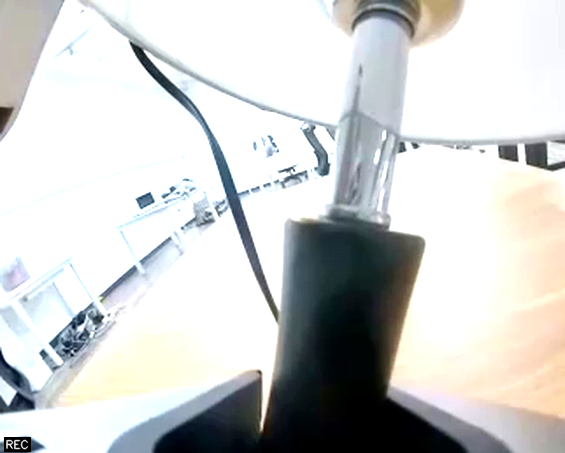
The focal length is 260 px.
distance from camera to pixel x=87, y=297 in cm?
275.6 centimetres
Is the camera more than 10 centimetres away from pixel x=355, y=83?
no
